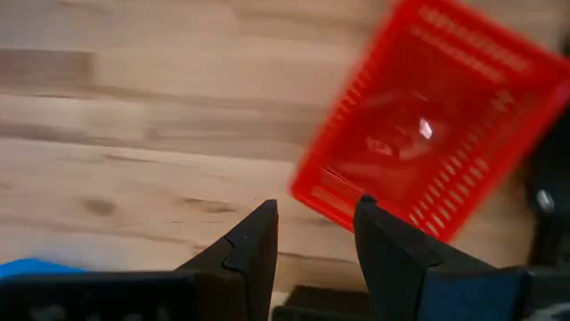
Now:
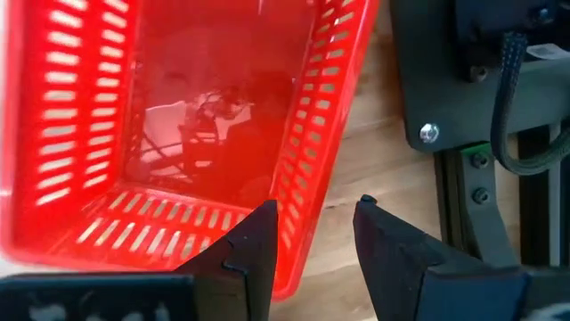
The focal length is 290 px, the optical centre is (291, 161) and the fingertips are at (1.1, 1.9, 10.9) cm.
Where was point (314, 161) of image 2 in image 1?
[467, 196]
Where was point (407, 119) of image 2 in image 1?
[532, 185]
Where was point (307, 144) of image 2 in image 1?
[461, 182]
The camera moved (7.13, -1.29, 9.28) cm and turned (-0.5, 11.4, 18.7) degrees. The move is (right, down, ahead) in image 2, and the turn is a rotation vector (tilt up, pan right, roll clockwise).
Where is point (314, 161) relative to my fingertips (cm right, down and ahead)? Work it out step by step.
Same point in image 1: (467, 196)
Lens distortion: small
Corrected for the turn = (467, 196) rotated by (0.5, -11.4, -18.7) degrees = (398, 146)
Shift in x = 398 - 314 = 84 px
Pixels from centre = 398 - 291 = 107 px
Depth = (focal length × move right - pixels from centre × move ahead) / shift = (290 × 7.13 - 107 × 9.28) / 84 = (2067.7 - 992.96) / 84 = 1074.74 / 84 = 12.8 cm
Right of the camera = (x - centre x) × depth / focal length = (314 - 291) × 12.8 / 290 = 1.0 cm
Down from the camera = (y - centre y) × depth / focal length = (161 - 161) × 12.8 / 290 = 0.0 cm
Offset = (right, down, depth) - fingertips = (1.0, 0.0, 12.8) - (1.1, 1.9, 10.9) = (-0.1, -1.9, 1.9) cm
Between the fingers? no
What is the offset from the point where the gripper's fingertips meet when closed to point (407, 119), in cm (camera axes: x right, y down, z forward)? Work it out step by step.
Same point in image 1: (532, 185)
Lens distortion: small, but the shift is too small to rely on once the turn is undone
Estimated depth ≈ 16.7 cm
Right of the camera = (x - centre x) × depth / focal length = (407 - 291) × 16.7 / 290 = 6.7 cm
Down from the camera = (y - centre y) × depth / focal length = (119 - 161) × 16.7 / 290 = -2.4 cm
Offset = (right, down, depth) - fingertips = (6.7, -2.4, 16.7) - (1.1, 1.9, 10.9) = (5.6, -4.3, 5.8) cm
Between the fingers? no
